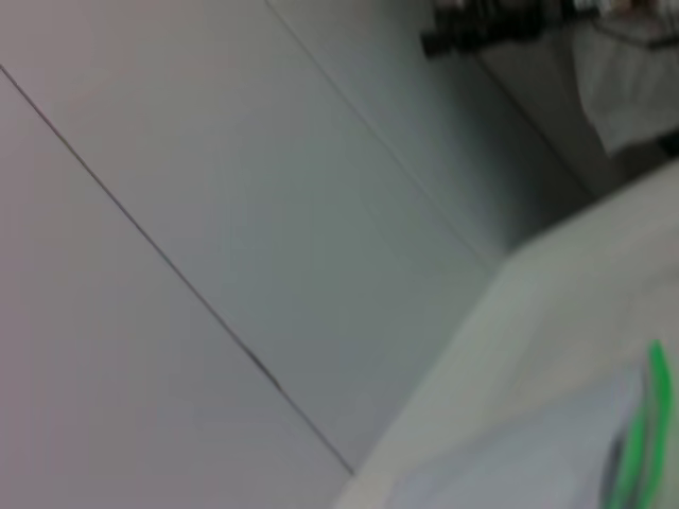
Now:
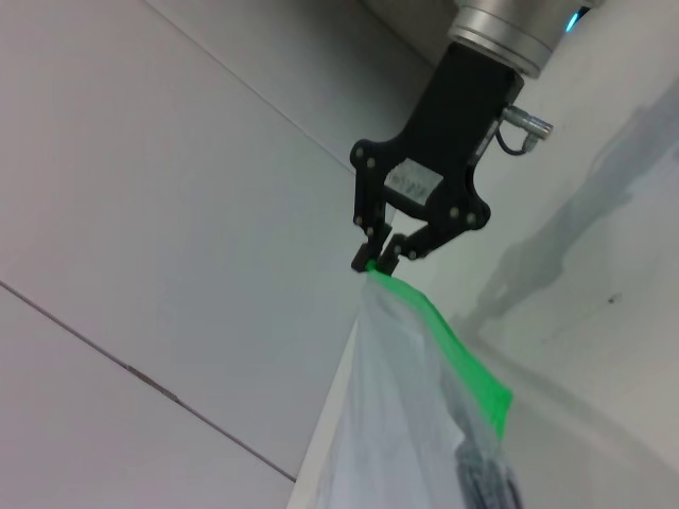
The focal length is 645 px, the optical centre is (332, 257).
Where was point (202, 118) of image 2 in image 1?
[344, 165]
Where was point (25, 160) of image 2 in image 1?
[207, 174]
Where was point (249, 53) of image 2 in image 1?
[395, 118]
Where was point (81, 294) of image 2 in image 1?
[224, 285]
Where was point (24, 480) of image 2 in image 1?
[157, 413]
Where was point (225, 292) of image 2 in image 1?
[331, 310]
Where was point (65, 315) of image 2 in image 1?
[210, 298]
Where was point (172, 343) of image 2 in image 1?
[282, 340]
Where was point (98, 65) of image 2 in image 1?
[273, 109]
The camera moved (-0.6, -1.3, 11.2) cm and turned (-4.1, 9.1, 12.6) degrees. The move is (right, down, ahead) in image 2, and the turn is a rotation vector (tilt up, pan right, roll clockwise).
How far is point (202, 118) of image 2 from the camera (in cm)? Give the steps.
In image 1: (344, 165)
Lens distortion: small
Corrected for the turn = (344, 165) rotated by (4.1, -9.1, -12.6) degrees = (215, 127)
Parallax in x = 215 - 202 = 13 px
Pixels from centre = 215 - 332 = -117 px
Depth = (focal length · move right - pixels from centre · move ahead) / parallax = (645 · (-0.6) - (-117) · 11.2) / 13 = (-387 - (-1310.4)) / 13 = 923.4 / 13 = 71.0 cm
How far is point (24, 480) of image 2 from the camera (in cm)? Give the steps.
In image 1: (157, 413)
Lens distortion: small
Corrected for the turn = (157, 413) rotated by (4.1, -9.1, -12.6) degrees = (82, 419)
Parallax in y = 419 - 480 = -61 px
Pixels from centre = 419 - 257 = 162 px
Depth = (focal length · move down - pixels from centre · move ahead) / parallax = (645 · (-1.3) - 162 · 11.2) / (-61) = (-838.5 - 1814.4) / (-61) = -2652.9 / (-61) = 43.5 cm
